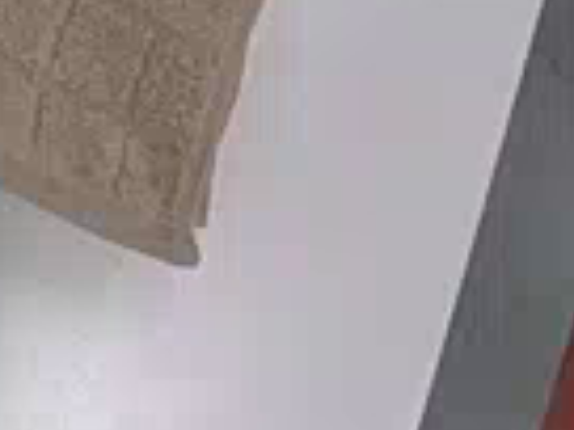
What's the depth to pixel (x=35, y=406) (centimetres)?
approx. 28.0 cm

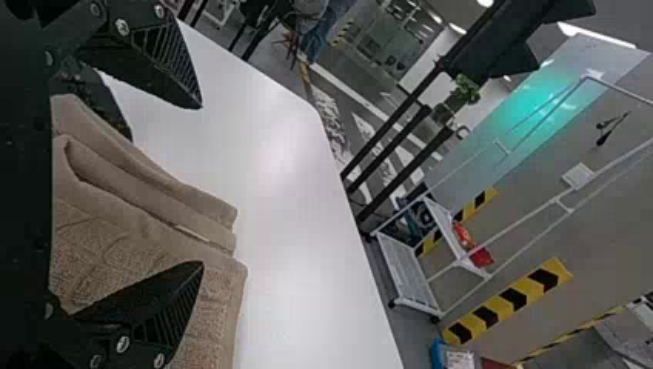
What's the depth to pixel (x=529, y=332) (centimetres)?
approx. 206.3 cm

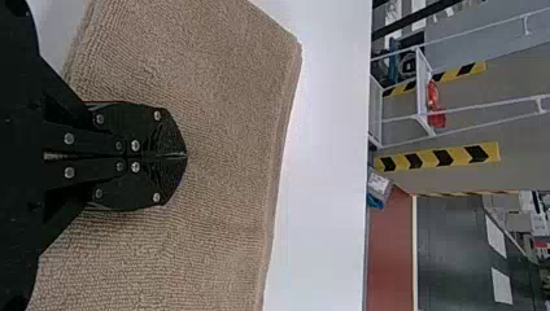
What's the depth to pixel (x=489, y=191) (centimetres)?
approx. 222.3 cm

